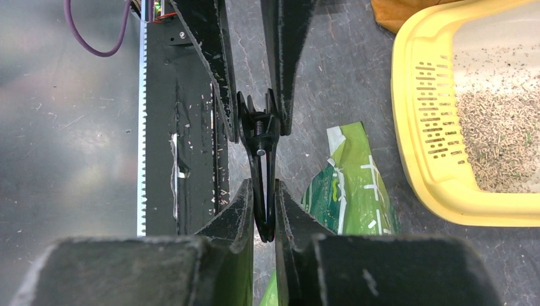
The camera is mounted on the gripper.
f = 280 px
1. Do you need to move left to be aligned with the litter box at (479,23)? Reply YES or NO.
NO.
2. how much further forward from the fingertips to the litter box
Approximately 26cm.
